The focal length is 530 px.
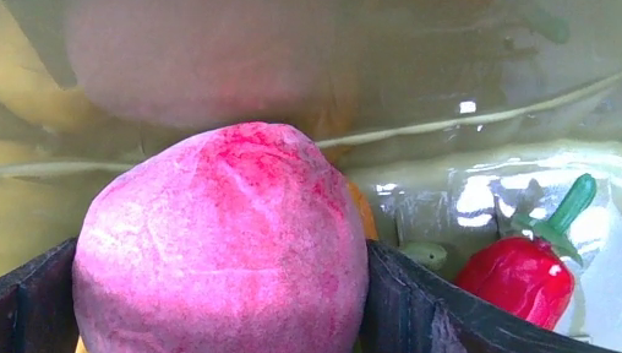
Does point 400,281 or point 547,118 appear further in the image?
point 547,118

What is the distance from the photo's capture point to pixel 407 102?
129 millimetres

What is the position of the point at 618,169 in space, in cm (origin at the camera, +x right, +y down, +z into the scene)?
(9.3, -0.2, 17.3)

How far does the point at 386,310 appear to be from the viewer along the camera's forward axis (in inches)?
4.59

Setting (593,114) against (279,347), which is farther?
(593,114)

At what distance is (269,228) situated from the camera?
0.350ft

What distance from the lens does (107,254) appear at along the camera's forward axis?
4.17 inches

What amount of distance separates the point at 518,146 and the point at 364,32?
0.096 m

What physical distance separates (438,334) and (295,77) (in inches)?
2.18

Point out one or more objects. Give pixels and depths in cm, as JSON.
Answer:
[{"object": "red chili", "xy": [516, 278], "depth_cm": 14.4}]

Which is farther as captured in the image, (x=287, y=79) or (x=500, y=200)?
(x=500, y=200)

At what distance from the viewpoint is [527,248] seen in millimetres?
148

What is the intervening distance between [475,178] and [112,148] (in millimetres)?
114

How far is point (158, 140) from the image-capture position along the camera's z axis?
13.3 centimetres

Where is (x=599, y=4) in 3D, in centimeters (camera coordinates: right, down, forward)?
(4.6, -2.8, 9.2)

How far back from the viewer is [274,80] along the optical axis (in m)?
0.108

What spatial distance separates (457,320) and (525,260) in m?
0.067

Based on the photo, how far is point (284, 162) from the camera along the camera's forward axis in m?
0.114
